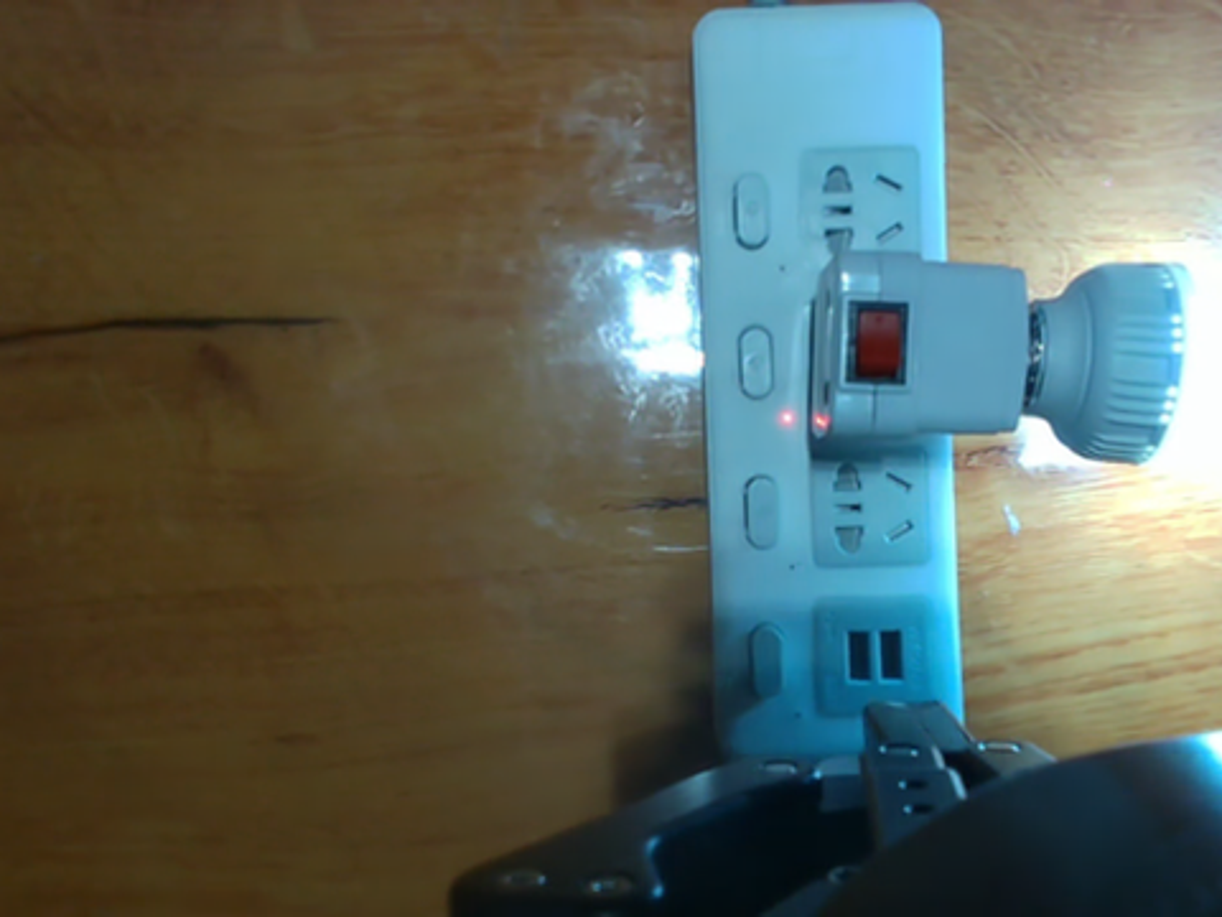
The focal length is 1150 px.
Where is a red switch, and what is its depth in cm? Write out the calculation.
Location: (879, 329)
Opposite edges: (878, 309), (878, 380)
Span in the image = 380 − 309 = 71 px
Physical span ≈ 1.6 cm
Depth = focal length × physical span / span in the image = 1150 × 1.6 / 71 = 25.9 cm
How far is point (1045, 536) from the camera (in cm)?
35.6
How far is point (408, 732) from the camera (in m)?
0.356
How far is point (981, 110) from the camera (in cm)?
35.5
